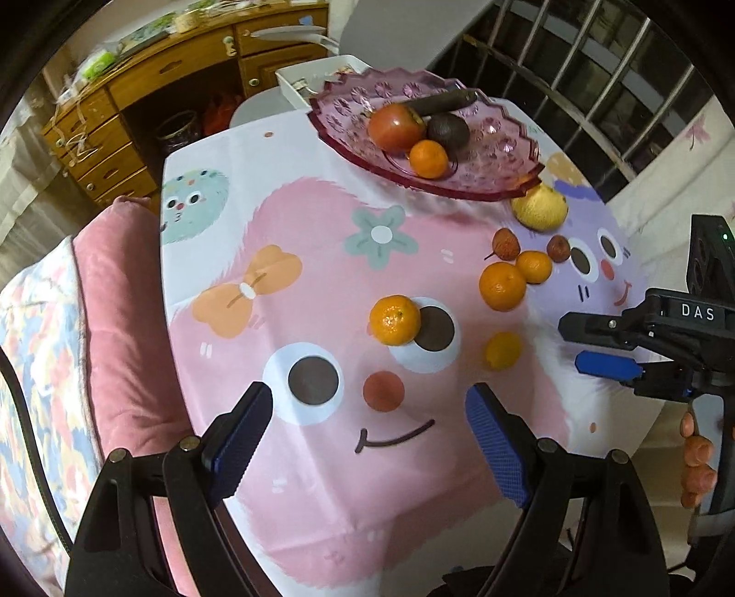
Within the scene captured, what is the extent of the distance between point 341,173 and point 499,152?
20.5 centimetres

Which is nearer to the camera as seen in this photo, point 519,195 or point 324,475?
point 324,475

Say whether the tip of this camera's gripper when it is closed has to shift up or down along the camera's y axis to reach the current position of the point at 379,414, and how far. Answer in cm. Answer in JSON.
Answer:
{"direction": "down", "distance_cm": 4.8}

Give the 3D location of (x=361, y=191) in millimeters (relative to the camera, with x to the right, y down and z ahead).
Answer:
(-5, -130, 287)

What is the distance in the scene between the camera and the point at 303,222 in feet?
0.880

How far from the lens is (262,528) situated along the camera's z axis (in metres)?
0.176

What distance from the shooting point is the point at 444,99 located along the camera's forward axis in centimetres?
25.6

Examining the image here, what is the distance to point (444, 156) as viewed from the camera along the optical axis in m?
0.271

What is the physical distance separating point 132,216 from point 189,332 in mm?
447

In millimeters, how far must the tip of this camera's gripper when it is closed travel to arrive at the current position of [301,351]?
112

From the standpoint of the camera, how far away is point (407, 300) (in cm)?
21.9

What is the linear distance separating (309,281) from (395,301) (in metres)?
0.082

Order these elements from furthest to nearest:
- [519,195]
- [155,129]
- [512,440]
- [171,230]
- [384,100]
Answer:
[155,129]
[384,100]
[171,230]
[519,195]
[512,440]

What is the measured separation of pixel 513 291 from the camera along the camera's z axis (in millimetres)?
228

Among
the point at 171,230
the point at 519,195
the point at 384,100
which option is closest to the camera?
the point at 519,195

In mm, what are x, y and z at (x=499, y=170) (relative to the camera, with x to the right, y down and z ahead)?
(159, -169, 281)

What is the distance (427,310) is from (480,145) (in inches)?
9.80

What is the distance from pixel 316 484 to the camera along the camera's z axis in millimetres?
195

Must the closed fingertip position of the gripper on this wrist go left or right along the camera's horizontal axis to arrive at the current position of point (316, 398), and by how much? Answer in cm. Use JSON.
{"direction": "left", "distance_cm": 4.0}

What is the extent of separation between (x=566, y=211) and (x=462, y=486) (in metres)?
0.309

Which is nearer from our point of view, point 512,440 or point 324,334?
point 512,440

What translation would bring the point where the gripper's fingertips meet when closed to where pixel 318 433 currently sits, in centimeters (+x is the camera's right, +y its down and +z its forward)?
(-3.8, 6.2, 7.8)

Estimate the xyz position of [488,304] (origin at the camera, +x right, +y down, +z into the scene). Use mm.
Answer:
(112, -6, 245)

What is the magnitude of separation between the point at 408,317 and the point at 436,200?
6.21 inches

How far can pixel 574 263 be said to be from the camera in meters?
0.289

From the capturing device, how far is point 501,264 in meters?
0.236
